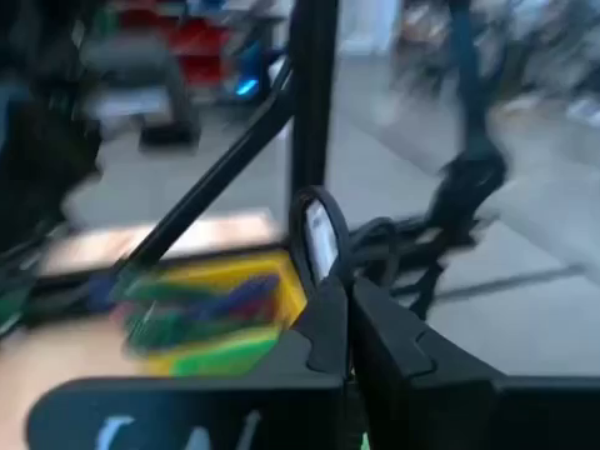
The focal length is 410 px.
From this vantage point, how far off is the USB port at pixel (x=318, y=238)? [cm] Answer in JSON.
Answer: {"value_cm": 45.1}
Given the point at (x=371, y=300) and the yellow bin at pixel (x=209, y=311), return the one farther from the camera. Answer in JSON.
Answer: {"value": "yellow bin at pixel (x=209, y=311)"}
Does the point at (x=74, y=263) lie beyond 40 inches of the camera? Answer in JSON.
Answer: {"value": false}
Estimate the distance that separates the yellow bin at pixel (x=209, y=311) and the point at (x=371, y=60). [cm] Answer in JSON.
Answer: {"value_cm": 527.2}
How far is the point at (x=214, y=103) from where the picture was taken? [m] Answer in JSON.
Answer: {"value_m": 3.837}
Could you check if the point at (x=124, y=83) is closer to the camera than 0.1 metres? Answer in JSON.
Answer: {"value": false}
